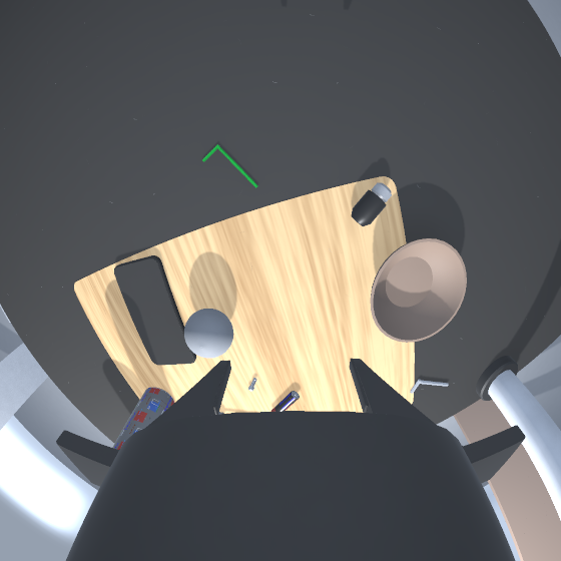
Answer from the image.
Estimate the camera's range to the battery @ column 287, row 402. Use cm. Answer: Roughly 32.0 centimetres from the viewpoint.
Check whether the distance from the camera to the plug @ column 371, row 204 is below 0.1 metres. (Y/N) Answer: N
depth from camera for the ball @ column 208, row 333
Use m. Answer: Looks like 0.242 metres.
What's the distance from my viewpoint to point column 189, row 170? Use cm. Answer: It's roughly 23.3 centimetres from the lens.
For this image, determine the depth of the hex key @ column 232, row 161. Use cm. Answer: The camera is 22.7 centimetres from the hex key @ column 232, row 161.
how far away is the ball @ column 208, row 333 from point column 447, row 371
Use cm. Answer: It's about 34.2 centimetres.
